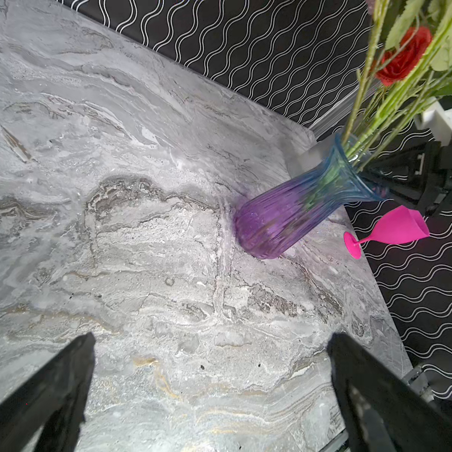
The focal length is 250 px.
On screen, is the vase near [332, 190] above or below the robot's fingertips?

above

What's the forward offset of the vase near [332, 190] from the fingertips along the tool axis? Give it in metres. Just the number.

0.253

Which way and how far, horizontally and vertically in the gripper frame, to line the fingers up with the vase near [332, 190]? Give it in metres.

right 0.162 / down 0.042

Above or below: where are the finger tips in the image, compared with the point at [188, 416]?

above

